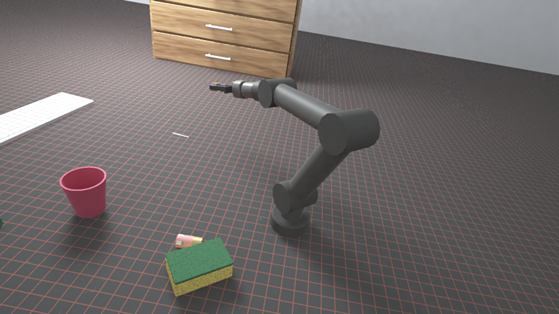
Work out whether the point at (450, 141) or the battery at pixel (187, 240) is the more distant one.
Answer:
Between the point at (450, 141) and the battery at pixel (187, 240), the object deeper in the scene is the point at (450, 141).
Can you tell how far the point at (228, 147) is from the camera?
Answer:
Along the camera's viewing axis, the point at (228, 147) is 98.7 cm out.
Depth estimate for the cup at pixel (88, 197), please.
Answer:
The cup at pixel (88, 197) has a depth from the camera of 63.5 cm.
